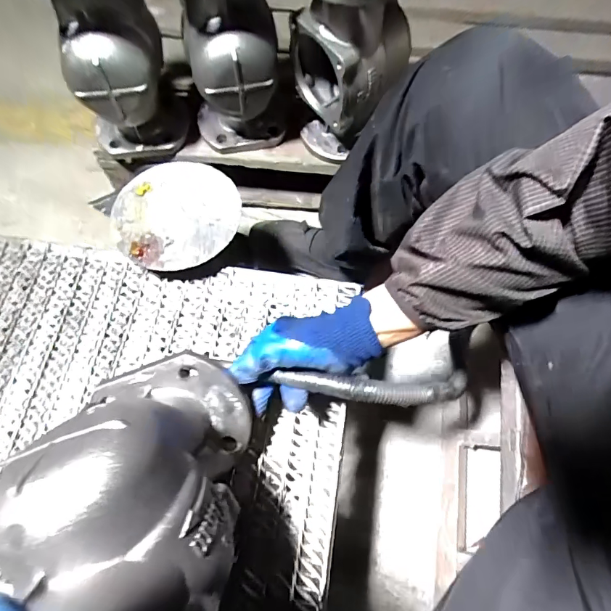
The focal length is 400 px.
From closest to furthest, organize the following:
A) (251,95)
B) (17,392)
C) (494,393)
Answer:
(17,392) < (251,95) < (494,393)

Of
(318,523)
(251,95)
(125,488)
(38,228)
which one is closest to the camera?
(125,488)

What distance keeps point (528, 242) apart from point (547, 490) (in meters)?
0.216

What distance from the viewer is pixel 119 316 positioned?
52.6 cm

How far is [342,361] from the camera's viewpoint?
37.6 centimetres

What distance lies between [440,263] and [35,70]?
2.945 feet

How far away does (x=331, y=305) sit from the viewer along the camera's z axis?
523 millimetres

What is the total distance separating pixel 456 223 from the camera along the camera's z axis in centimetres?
33.6

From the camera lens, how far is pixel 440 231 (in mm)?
339

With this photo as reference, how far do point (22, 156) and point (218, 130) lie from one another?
470mm

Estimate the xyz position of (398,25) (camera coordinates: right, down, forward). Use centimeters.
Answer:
(12.1, -36.3, 52.4)

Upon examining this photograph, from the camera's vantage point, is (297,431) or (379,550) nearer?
(297,431)

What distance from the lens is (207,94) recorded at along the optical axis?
56.7cm

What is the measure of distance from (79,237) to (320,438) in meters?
0.654

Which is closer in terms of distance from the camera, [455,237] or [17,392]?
[455,237]

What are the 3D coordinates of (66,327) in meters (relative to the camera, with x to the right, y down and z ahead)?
(-0.307, 0.028, 0.520)

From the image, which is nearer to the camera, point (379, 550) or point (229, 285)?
point (229, 285)

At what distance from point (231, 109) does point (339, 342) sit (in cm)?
42.0

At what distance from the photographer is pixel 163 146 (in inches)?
26.76

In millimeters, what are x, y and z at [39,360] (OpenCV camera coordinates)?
(-332, 68, 506)

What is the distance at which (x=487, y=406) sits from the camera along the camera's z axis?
2.198 feet

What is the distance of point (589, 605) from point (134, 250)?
53.5cm

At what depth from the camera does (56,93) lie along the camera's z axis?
82.6 cm
